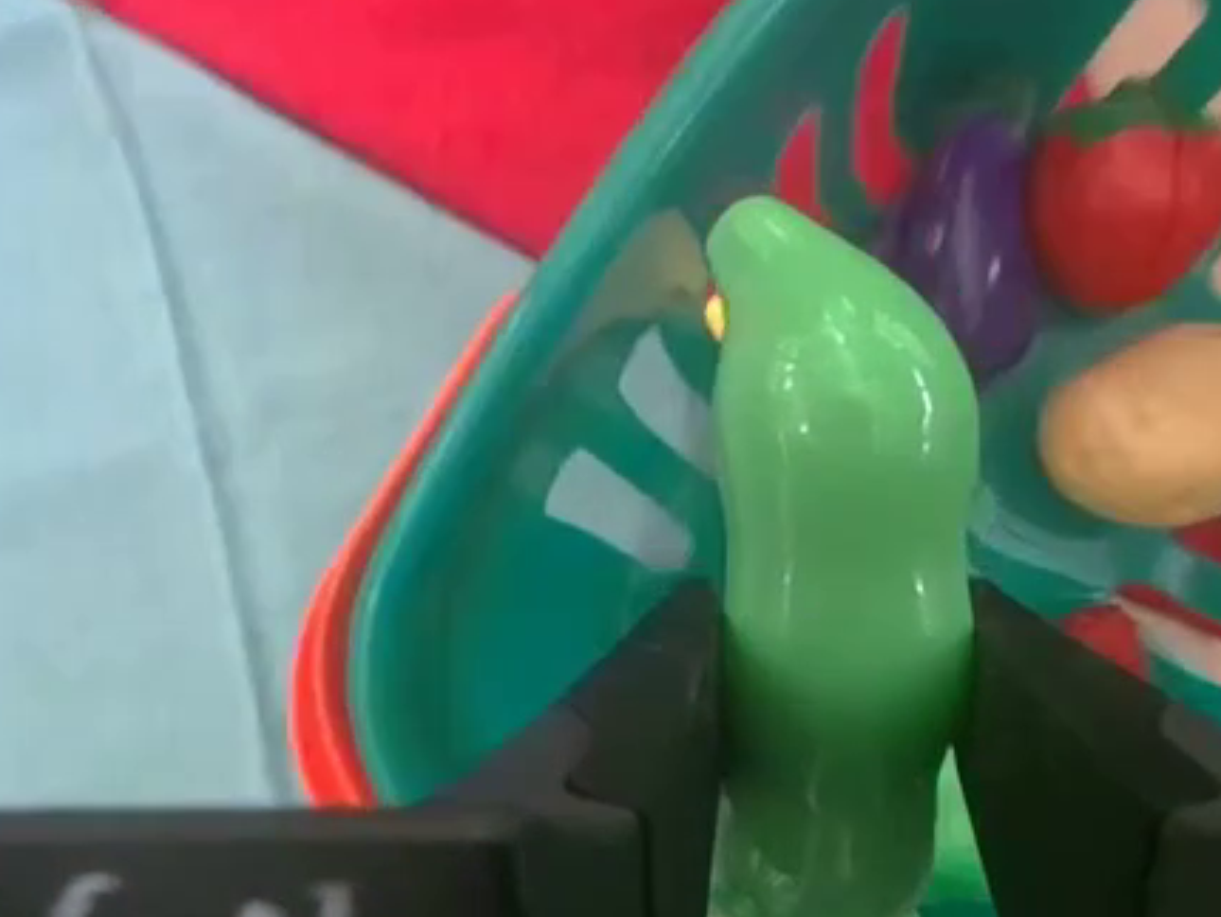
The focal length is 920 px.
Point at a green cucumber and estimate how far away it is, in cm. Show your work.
Pixel: (836, 518)
Edge pixels: (724, 597), (971, 598)
Size in pixels = sqrt((971 - 724)^2 + (598 - 597)^2) = 247 px
Actual size: about 2.4 cm
Depth = focal length * actual size / size in pixels = 920 * 2.4 / 247 = 8.9 cm
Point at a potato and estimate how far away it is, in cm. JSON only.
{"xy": [1165, 427], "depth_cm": 19.2}
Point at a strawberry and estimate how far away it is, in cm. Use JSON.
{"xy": [1134, 188], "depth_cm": 18.8}
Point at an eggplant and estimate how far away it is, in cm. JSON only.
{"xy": [964, 220], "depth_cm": 19.9}
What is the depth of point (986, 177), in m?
0.199
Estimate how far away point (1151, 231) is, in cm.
19.2
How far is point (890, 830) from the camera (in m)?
0.095
